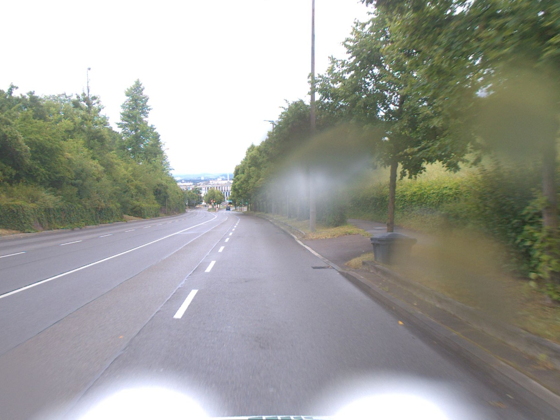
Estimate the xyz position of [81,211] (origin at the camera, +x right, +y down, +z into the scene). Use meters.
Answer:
(-13.59, 0.13, 38.32)

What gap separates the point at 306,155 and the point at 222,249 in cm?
1130

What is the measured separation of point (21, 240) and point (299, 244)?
12.1 meters

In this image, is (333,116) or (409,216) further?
(409,216)

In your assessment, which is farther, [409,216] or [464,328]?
[409,216]

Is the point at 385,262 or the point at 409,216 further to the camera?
the point at 409,216

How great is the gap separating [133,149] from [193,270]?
64187 millimetres

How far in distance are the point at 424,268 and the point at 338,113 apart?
199 inches

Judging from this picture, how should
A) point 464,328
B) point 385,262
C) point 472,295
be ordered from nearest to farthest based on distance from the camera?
point 464,328 < point 472,295 < point 385,262

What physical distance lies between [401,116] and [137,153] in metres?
65.0

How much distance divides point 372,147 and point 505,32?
956 cm

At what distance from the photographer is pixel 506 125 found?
868cm

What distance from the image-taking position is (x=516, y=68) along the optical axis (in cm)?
591

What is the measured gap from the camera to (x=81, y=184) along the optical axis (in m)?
38.4

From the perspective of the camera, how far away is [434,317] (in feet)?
24.2

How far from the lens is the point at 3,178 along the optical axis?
29589 mm

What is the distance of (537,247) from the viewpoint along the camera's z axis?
8207mm

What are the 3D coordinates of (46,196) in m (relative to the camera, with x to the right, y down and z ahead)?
(-13.24, -0.73, 31.69)

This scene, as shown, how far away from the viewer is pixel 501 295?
771cm

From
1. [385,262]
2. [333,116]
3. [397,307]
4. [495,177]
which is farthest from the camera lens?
[333,116]

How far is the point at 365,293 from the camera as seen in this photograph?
34.0 feet

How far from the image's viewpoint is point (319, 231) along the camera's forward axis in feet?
90.8

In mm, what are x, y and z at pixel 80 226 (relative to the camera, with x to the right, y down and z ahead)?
(-12757, 1014, 35829)
